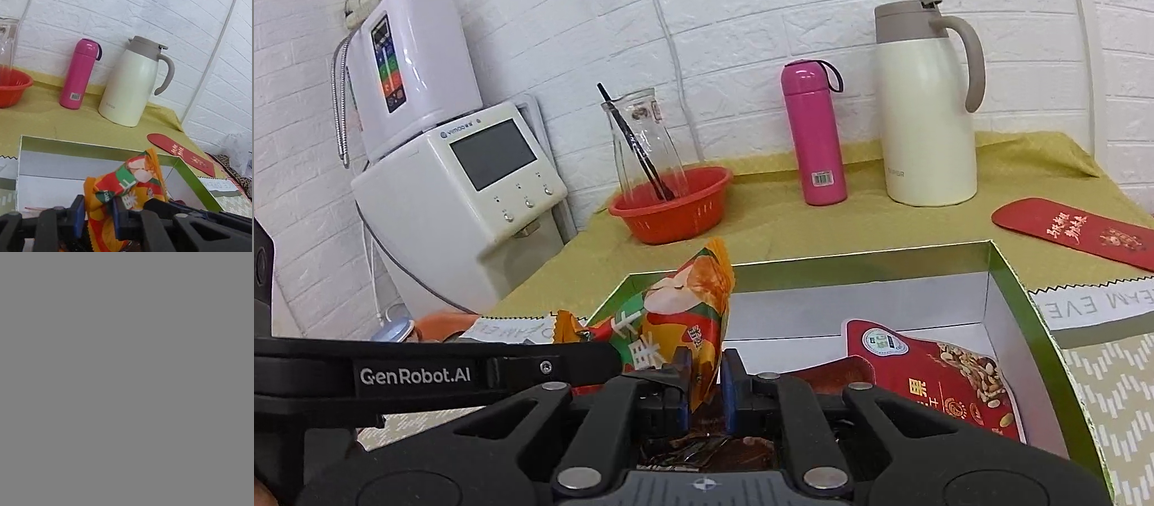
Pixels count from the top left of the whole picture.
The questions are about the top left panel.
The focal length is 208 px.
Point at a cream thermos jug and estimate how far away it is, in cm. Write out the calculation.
Location: (133, 81)
Edge pixels: (112, 70), (158, 94)
Apparent size = √((158 - 112)² + (94 - 70)²) = 52 px
Real size ≈ 14.9 cm
Distance = focal length · real size / apparent size = 208 · 14.9 / 52 = 59.6 cm
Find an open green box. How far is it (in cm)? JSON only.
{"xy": [189, 176], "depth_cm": 34.7}
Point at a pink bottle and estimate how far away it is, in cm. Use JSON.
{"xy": [79, 74], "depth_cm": 53.7}
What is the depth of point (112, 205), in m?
0.152
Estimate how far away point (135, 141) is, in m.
0.546
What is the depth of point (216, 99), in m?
0.813
